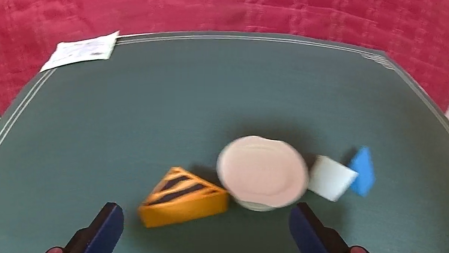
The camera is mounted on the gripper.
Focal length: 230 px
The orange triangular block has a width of 0.048 meters.
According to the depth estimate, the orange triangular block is 0.141 meters from the camera.
